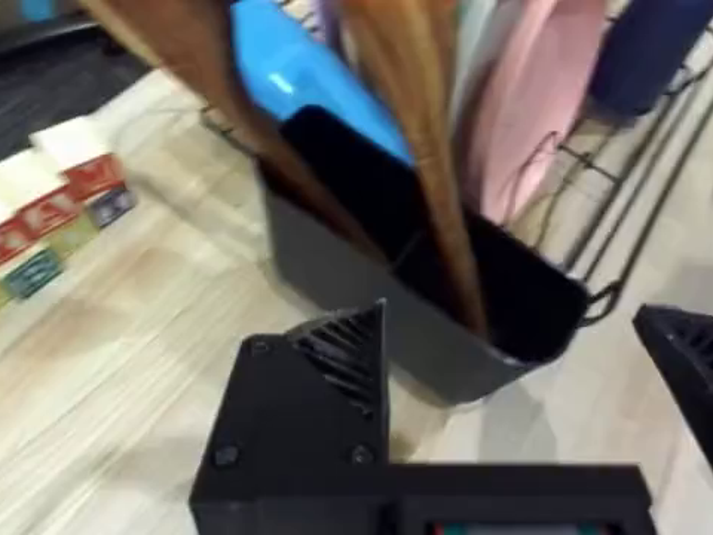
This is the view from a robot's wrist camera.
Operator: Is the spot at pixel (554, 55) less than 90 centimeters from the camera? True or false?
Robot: true
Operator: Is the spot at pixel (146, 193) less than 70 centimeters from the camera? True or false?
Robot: true
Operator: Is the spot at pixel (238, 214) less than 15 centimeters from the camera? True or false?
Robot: false
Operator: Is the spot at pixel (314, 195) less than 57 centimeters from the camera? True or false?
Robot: true
